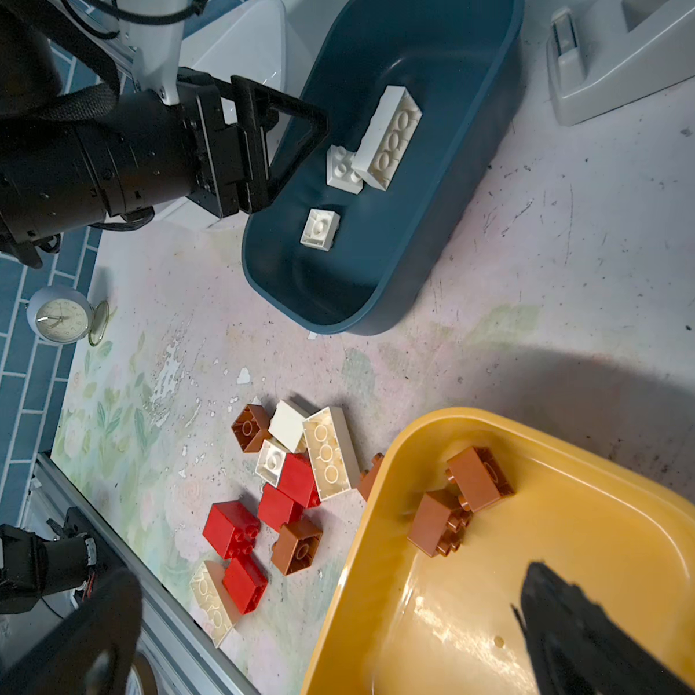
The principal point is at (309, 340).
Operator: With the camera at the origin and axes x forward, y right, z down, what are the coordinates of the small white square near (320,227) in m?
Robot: (0.365, -0.003, -0.118)
